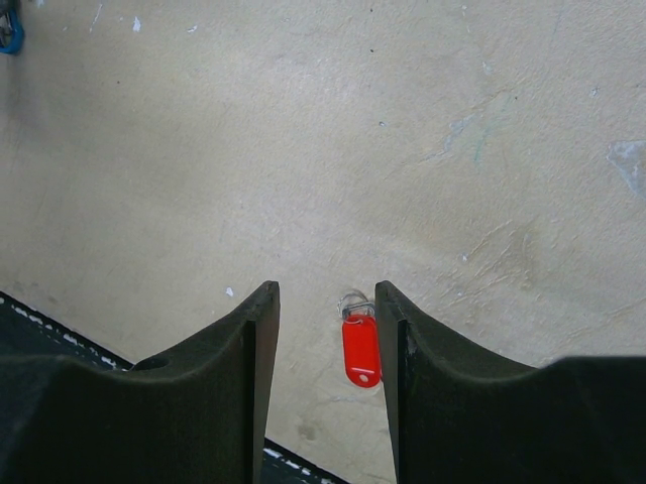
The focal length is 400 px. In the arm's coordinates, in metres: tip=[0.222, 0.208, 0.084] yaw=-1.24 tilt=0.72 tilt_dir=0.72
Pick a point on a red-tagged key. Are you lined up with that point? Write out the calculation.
Red-tagged key: at (361, 348)
Spot straight below the gripper: (370, 246)
Offset right in the image ≈ -0.003 m
Offset up in the image ≈ -0.061 m
Image right, in the arm's axes = (cos(yaw), sin(yaw)) = (cos(-1.24), sin(-1.24)) = (0.325, -0.946)
Image up, in the arm's axes = (-sin(yaw), cos(yaw)) = (0.946, 0.325)
Move = offset right × image right + offset up × image up = -0.003 × (0.325, -0.946) + (-0.061) × (0.946, 0.325) = (-0.059, -0.017) m
New position = tip + move = (0.222, 0.208) + (-0.059, -0.017) = (0.163, 0.191) m
Length of the move = √((-0.059)² + (-0.017)²) = 0.061 m
Lined up (within 0.02 m)? 0.061 ≥ 0.02, so no
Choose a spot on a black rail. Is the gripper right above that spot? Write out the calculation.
Black rail: at (40, 323)
Spot straight below the gripper: (370, 246)
Offset right in the image ≈ -0.270 m
Offset up in the image ≈ -0.084 m
Image right, in the arm's axes = (cos(yaw), sin(yaw)) = (cos(-1.24), sin(-1.24)) = (0.325, -0.946)
Image up, in the arm's axes = (-sin(yaw), cos(yaw)) = (0.946, 0.325)
Move = offset right × image right + offset up × image up = -0.270 × (0.325, -0.946) + (-0.084) × (0.946, 0.325) = (-0.167, 0.228) m
New position = tip + move = (0.222, 0.208) + (-0.167, 0.228) = (0.055, 0.436) m
Length of the move = √((-0.167)² + 0.228²) = 0.283 m
Lined up (within 0.02 m)? 0.283 ≥ 0.02, so no
